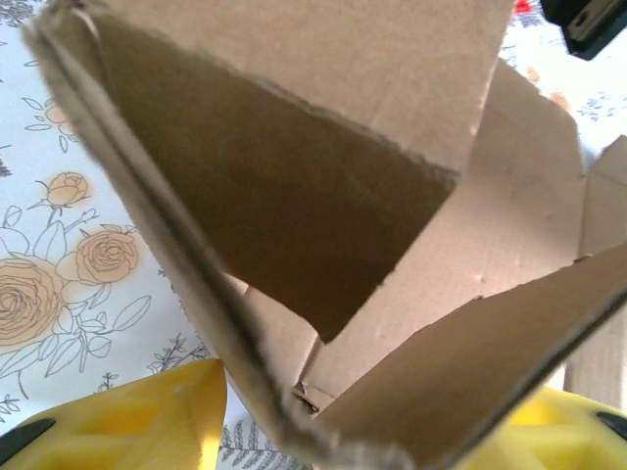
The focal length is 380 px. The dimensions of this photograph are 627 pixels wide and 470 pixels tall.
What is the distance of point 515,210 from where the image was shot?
0.930 feet

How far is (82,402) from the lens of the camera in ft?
0.230

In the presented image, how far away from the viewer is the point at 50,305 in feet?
0.547

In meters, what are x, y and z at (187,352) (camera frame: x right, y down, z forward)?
(-0.061, 0.055, 0.179)

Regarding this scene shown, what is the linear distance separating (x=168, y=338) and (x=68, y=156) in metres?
0.107

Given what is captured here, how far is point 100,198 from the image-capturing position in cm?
19.0

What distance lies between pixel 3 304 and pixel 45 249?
2.8 cm

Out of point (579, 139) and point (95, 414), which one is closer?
point (95, 414)

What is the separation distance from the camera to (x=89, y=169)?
0.635 ft

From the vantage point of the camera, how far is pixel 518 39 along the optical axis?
1.247ft

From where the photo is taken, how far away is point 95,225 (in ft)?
0.606

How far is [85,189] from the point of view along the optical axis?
0.622 feet

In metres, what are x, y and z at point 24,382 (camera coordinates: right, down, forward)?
(-0.119, 0.060, 0.154)

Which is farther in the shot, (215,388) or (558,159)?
(558,159)

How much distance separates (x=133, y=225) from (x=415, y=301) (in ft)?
0.529

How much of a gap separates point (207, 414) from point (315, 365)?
120mm

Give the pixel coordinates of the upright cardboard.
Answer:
(392, 196)

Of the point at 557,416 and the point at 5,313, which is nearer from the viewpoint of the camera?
the point at 557,416
